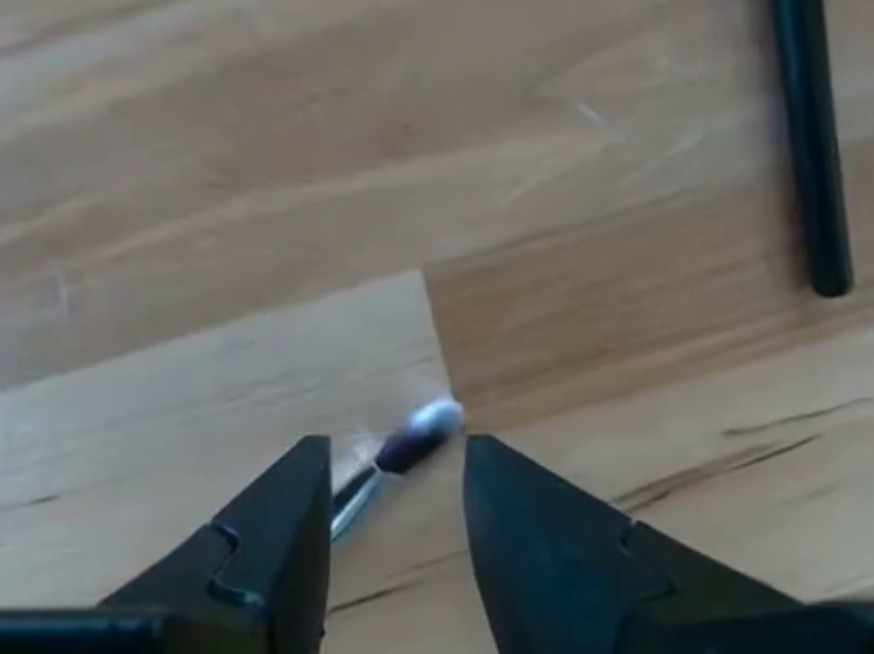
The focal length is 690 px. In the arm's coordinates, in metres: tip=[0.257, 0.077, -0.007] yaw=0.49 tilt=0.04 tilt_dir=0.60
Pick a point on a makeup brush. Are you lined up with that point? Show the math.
Makeup brush: pixel (422, 437)
Where the gripper would land: (403, 436)
Offset right in the image ≈ 0.003 m
Offset up in the image ≈ -0.001 m
Image right, in the arm's axes = (cos(yaw), sin(yaw)) = (cos(0.49), sin(0.49)) = (0.882, 0.471)
Image up, in the arm's axes = (-sin(yaw), cos(yaw)) = (-0.471, 0.882)
Move = offset right × image right + offset up × image up = 0.003 × (0.882, 0.471) + (-0.001) × (-0.471, 0.882) = (0.003, 0.001) m
New position = tip + move = (0.257, 0.077) + (0.003, 0.001) = (0.260, 0.078) m
Length of the move = √(0.003² + 0.001²) = 0.003 m
Lined up (within 0.02 m)? 0.003 < 0.02, so yes
